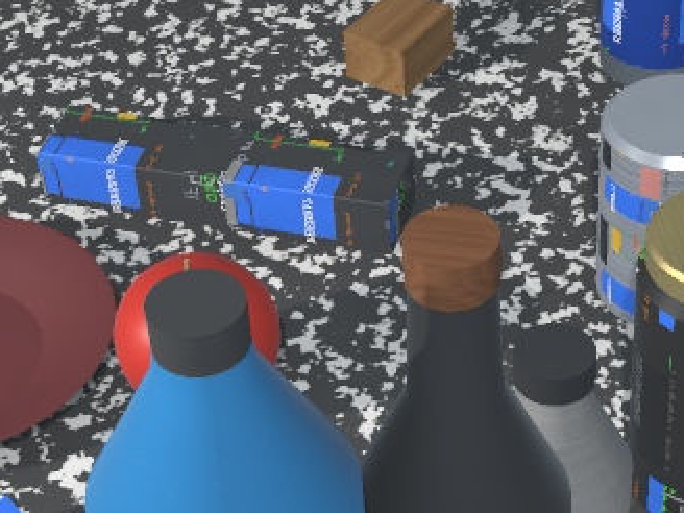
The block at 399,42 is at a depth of 116.9cm.
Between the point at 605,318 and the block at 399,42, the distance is 23.0cm.
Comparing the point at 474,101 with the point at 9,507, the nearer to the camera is the point at 9,507.
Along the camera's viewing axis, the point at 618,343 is 101.6cm out.
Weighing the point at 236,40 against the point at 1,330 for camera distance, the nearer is the point at 1,330.
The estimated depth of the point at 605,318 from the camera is 103.0cm.
